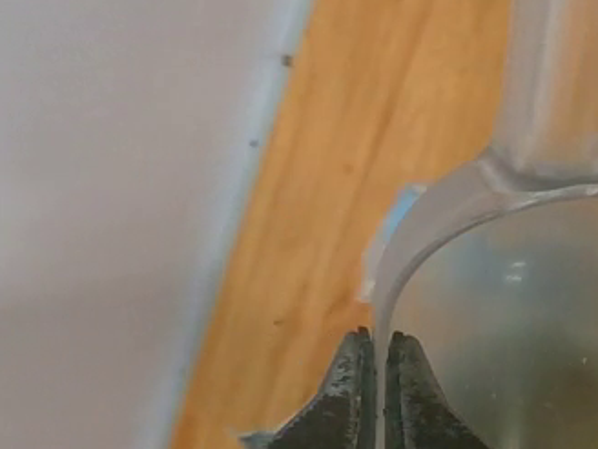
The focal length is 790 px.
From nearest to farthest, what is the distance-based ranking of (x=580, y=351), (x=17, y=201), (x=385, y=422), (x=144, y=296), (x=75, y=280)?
(x=385, y=422)
(x=580, y=351)
(x=17, y=201)
(x=75, y=280)
(x=144, y=296)

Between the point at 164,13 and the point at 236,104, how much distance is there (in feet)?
0.353

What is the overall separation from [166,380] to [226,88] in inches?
10.93

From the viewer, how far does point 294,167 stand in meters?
0.685

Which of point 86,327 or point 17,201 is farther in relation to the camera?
point 86,327

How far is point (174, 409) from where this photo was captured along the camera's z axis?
75.7cm

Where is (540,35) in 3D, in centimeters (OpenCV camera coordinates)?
(3.1, -2.4, 9.9)

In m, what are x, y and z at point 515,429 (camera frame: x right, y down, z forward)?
(0.040, 0.038, 0.142)

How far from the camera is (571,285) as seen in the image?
0.430ft

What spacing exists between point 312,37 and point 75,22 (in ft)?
0.647

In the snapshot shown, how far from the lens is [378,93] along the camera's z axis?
633 millimetres

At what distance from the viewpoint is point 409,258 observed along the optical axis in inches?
5.32

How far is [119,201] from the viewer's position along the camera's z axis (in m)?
0.663

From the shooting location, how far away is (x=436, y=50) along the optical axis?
1.966 feet

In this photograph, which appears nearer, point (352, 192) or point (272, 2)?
point (352, 192)

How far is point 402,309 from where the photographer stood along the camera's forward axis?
13.6 centimetres

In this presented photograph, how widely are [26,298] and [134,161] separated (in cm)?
13.5

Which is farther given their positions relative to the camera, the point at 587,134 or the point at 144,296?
the point at 144,296

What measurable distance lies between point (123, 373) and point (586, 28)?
0.677 meters

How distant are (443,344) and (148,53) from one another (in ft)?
1.775

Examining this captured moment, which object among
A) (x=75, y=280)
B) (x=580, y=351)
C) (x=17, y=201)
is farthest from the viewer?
(x=75, y=280)

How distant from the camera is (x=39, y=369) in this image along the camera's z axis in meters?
0.665

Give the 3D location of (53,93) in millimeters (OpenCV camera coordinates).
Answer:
(-174, -93, 596)
